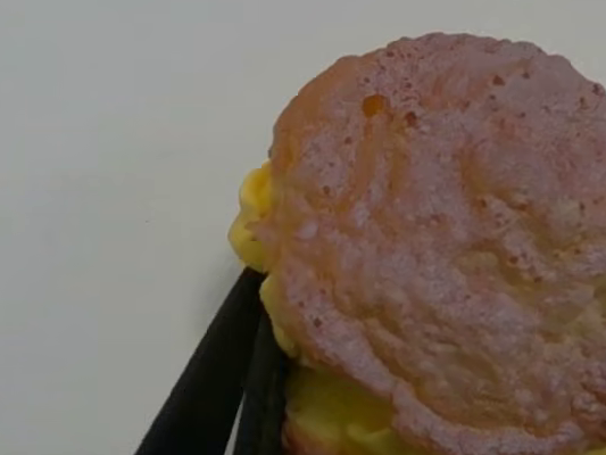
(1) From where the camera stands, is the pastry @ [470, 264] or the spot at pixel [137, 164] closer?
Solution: the pastry @ [470, 264]
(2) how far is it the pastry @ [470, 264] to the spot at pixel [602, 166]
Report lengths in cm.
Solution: approx. 2.3 cm
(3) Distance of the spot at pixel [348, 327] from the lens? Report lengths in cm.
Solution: approx. 9.5 cm
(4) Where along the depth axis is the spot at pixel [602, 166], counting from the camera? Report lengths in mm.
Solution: approx. 97 mm
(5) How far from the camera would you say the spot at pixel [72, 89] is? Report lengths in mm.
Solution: approx. 175 mm
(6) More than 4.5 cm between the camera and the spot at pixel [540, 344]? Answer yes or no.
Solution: yes
